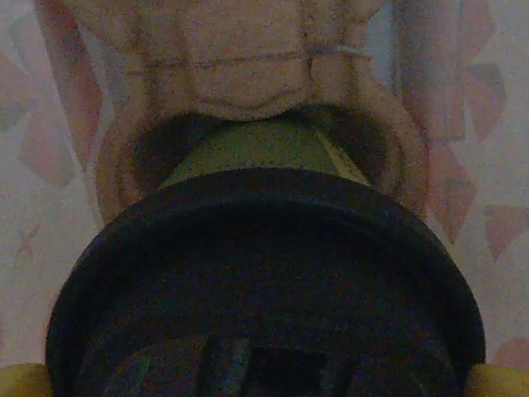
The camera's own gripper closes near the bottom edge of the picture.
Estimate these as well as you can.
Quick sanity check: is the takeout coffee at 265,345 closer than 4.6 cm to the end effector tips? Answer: yes
